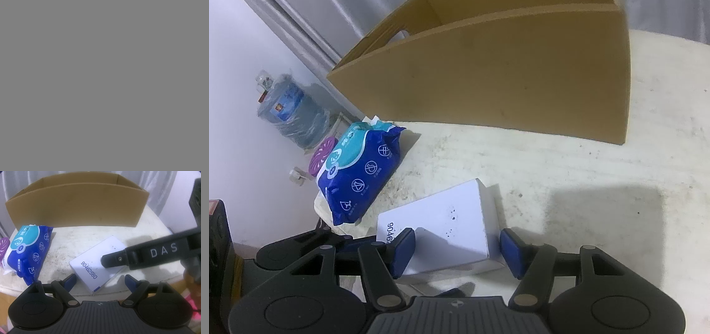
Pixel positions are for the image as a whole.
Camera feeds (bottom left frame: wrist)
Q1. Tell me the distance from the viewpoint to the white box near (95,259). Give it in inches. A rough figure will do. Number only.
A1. 6

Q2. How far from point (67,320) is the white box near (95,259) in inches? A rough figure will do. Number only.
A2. 4

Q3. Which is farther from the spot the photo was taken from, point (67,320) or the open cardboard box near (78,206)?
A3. open cardboard box near (78,206)

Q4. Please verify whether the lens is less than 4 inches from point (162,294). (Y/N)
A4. Y

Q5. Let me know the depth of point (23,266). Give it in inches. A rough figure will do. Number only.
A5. 5

